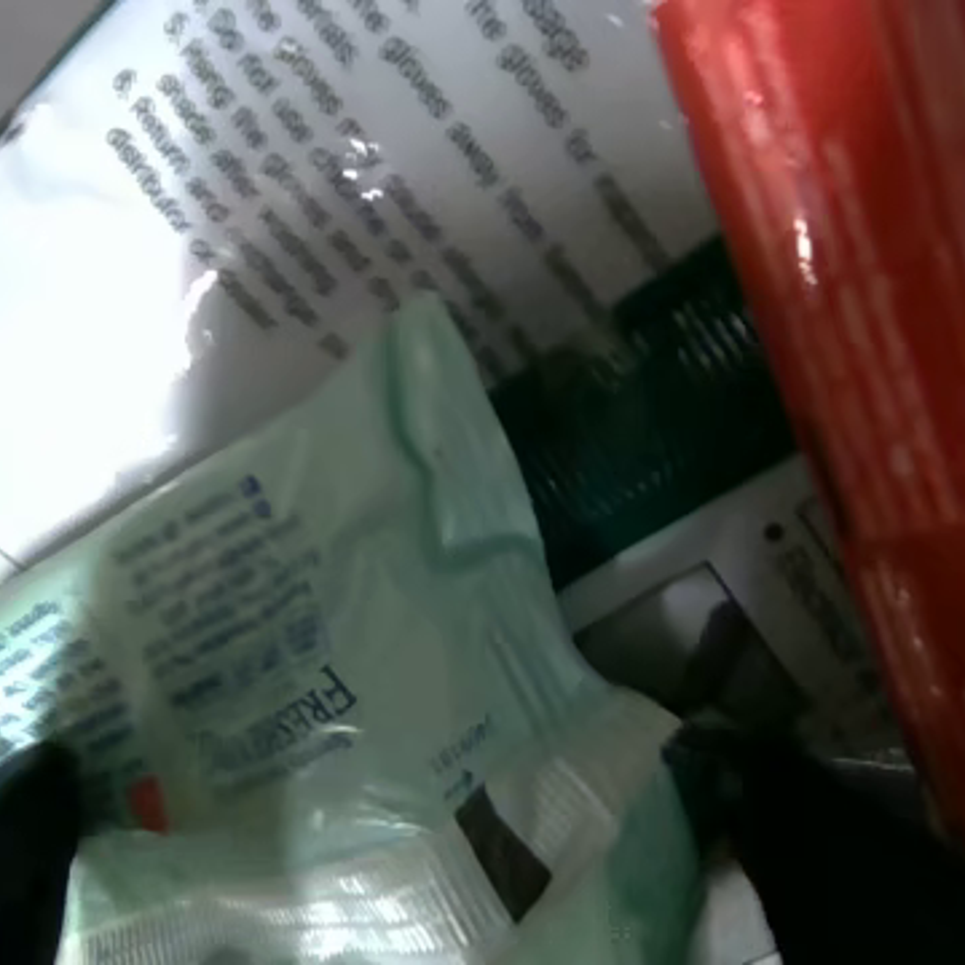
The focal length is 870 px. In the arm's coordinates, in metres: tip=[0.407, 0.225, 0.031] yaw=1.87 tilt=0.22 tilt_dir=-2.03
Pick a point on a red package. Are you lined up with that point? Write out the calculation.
Red package: at (963, 403)
Spot straight below the gripper: (397, 791)
Offset right in the image ~ 0.044 m
Offset up in the image ~ 0.048 m
Image right, in the arm's axes = (cos(yaw), sin(yaw)) = (cos(1.87), sin(1.87)) = (-0.295, 0.956)
Image up, in the arm's axes = (-sin(yaw), cos(yaw)) = (-0.956, -0.295)
Move = offset right * image right + offset up * image up = 0.044 * (-0.295, 0.956) + 0.048 * (-0.956, -0.295) = (-0.059, 0.028) m
Goal = tip + move = (0.407, 0.225) + (-0.059, 0.028) = (0.348, 0.253) m
Distance to move = sqrt((-0.059)**2 + 0.028**2) = 0.065 m
Lined up (within 0.02 m)? 0.065 >= 0.02, so no
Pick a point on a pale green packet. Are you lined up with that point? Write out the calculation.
Pale green packet: at (320, 698)
Spot straight below the gripper: (397, 791)
Offset right in the image ~ -0.006 m
Offset up in the image ~ 0.019 m
Image right, in the arm's axes = (cos(yaw), sin(yaw)) = (cos(1.87), sin(1.87)) = (-0.295, 0.956)
Image up, in the arm's axes = (-sin(yaw), cos(yaw)) = (-0.956, -0.295)
Move = offset right * image right + offset up * image up = -0.006 * (-0.295, 0.956) + 0.019 * (-0.956, -0.295) = (-0.016, -0.011) m
Goal = tip + move = (0.407, 0.225) + (-0.016, -0.011) = (0.391, 0.214) m
Distance to move = sqrt((-0.016)**2 + (-0.011)**2) = 0.019 m
Lined up (within 0.02 m)? 0.019 < 0.02, so yes
